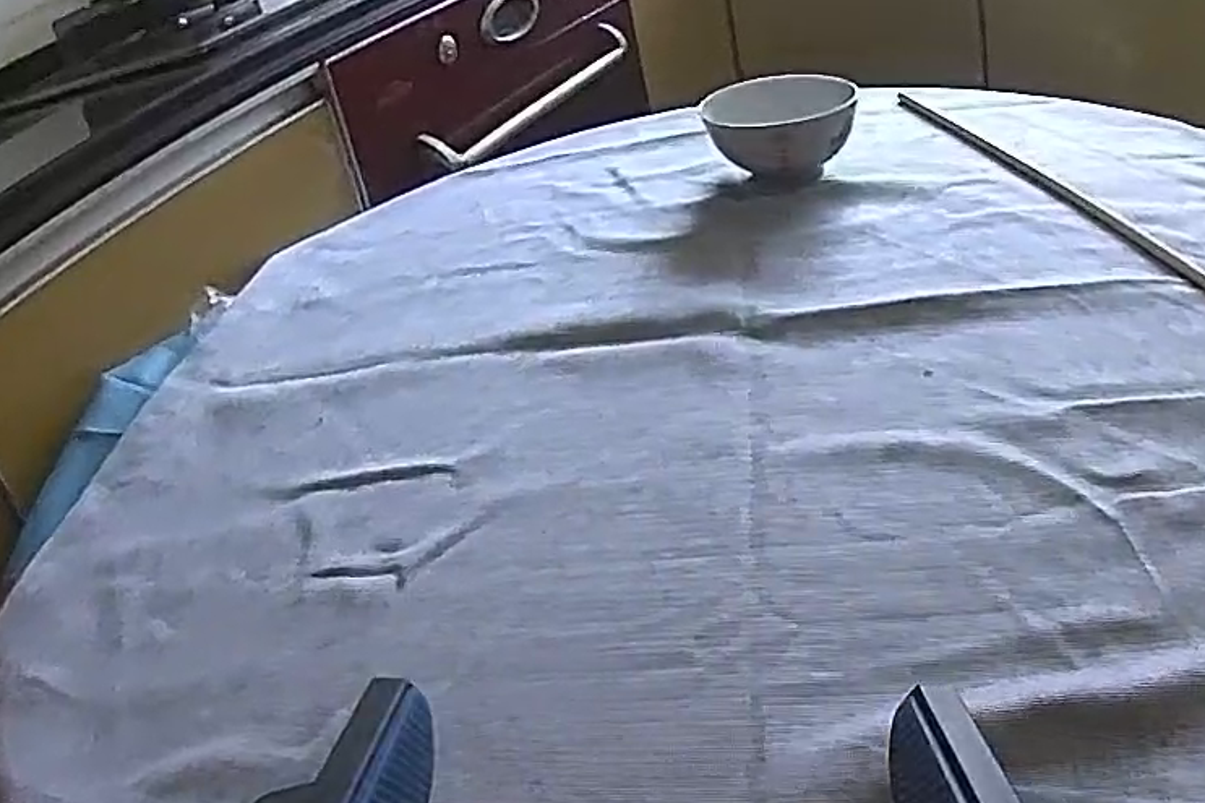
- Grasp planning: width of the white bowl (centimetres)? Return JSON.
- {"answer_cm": 10.1}
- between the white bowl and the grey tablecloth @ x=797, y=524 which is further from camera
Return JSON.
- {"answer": "white bowl"}
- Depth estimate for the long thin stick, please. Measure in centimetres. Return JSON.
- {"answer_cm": 51.4}
